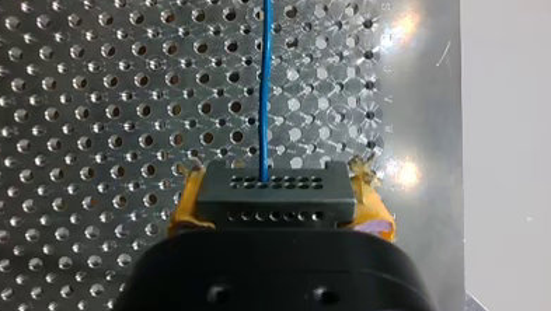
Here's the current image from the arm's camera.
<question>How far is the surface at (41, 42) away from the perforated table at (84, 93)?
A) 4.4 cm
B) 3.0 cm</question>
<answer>A</answer>
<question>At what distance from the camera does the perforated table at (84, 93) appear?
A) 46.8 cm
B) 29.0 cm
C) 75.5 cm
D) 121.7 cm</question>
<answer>B</answer>
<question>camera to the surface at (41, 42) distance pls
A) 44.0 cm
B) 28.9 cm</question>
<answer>B</answer>
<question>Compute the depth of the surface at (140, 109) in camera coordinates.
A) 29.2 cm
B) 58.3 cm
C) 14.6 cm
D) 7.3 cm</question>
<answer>A</answer>
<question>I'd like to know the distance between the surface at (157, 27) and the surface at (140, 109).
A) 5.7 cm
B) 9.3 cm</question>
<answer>A</answer>
